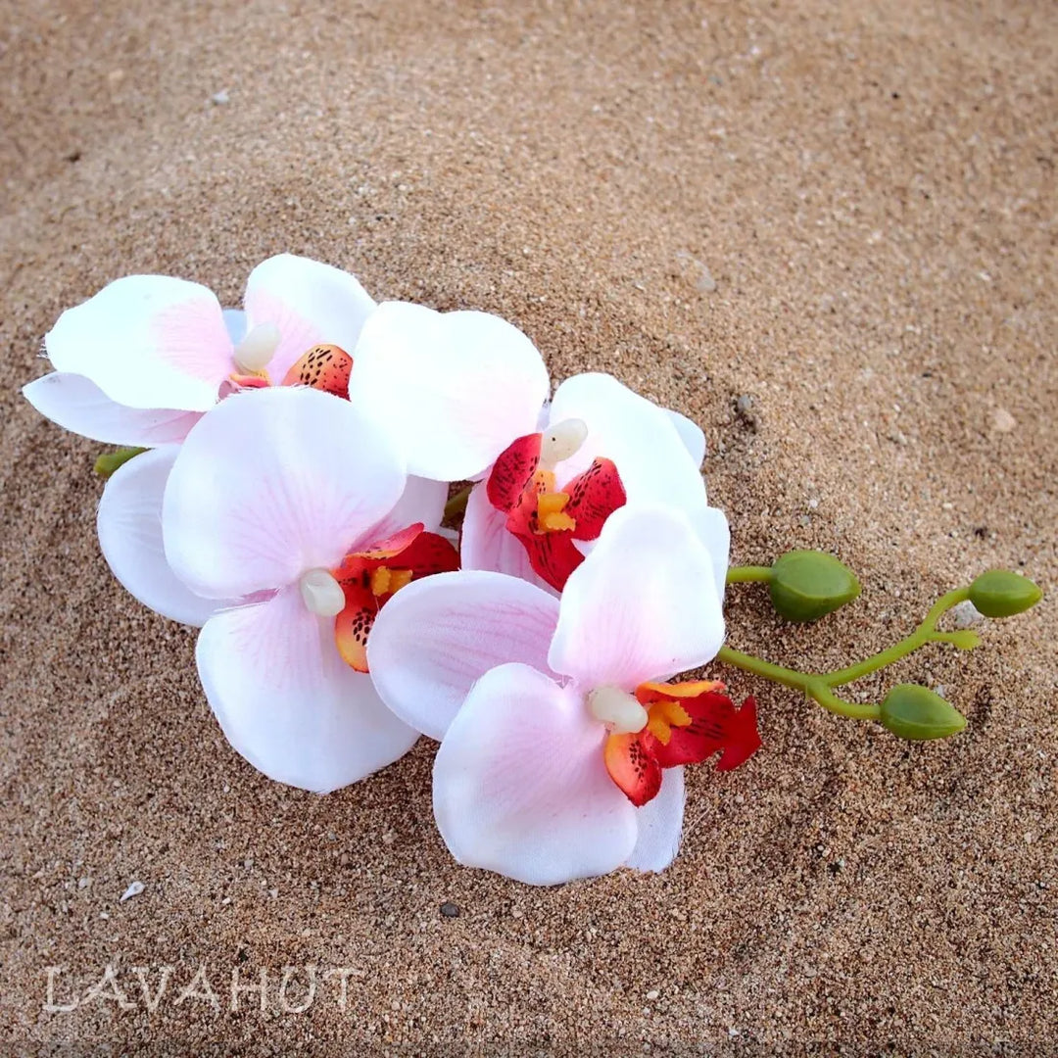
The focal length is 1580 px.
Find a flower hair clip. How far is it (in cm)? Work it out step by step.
Position in the image: (446, 557)
Edge pixels: (45, 351), (941, 736)
Apparent size = sqrt((941 - 45)^2 + (736 - 351)^2) = 975 px
Real size: about 17.2 cm
Depth = focal length * real size / apparent size = 1580 * 17.2 / 975 = 27.9 cm
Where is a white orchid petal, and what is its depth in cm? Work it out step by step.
Position in the image: (275, 490)
Edge pixels: (168, 552), (379, 431)
Apparent size = sqrt((379 - 168)^2 + (552 - 431)^2) = 243 px
Real size: about 4.2 cm
Depth = focal length * real size / apparent size = 1580 * 4.2 / 243 = 27.3 cm
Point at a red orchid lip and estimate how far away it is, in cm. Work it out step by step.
Position in the image: (553, 506)
Edge pixels: (504, 451), (583, 559)
Apparent size = sqrt((583 - 504)^2 + (559 - 451)^2) = 134 px
Real size: about 2.4 cm
Depth = focal length * real size / apparent size = 1580 * 2.4 / 134 = 28.3 cm
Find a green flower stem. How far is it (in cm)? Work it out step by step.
Position in the image: (856, 670)
Edge pixels: (725, 663), (973, 640)
Apparent size = sqrt((973 - 725)^2 + (663 - 640)^2) = 249 px
Real size: about 4.9 cm
Depth = focal length * real size / apparent size = 1580 * 4.9 / 249 = 31.1 cm
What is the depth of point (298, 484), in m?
0.273
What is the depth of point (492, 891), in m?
0.322
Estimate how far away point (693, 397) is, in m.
0.363
